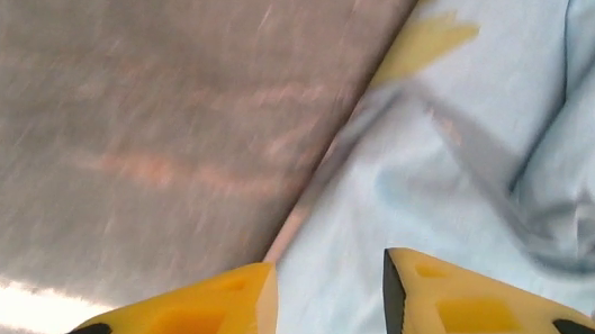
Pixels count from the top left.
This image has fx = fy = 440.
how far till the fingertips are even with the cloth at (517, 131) Roughly 127 mm
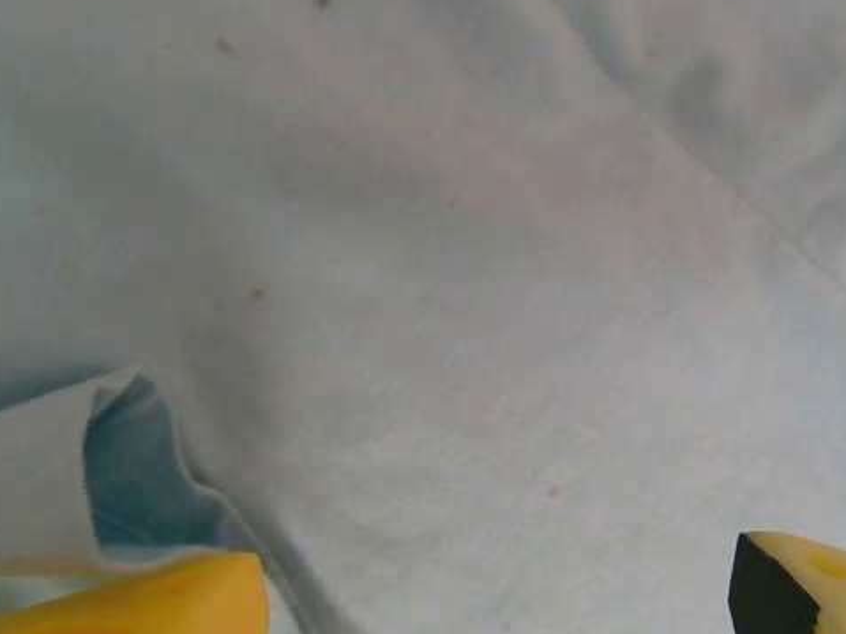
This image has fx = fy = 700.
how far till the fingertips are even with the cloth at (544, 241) Roughly 46 mm
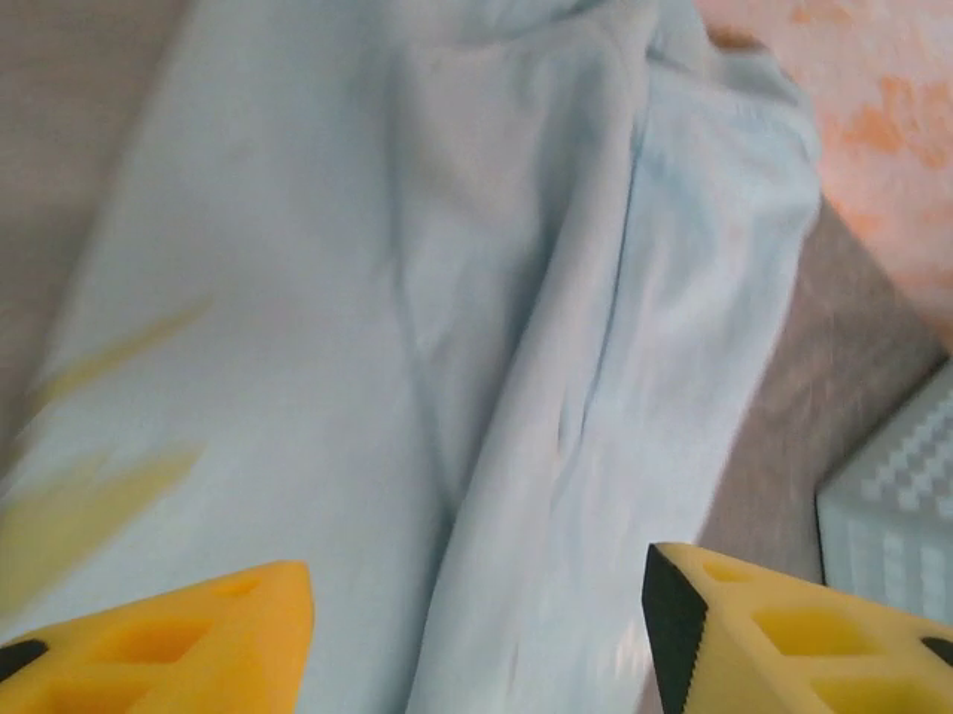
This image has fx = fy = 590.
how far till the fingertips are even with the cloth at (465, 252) Roughly 92 mm
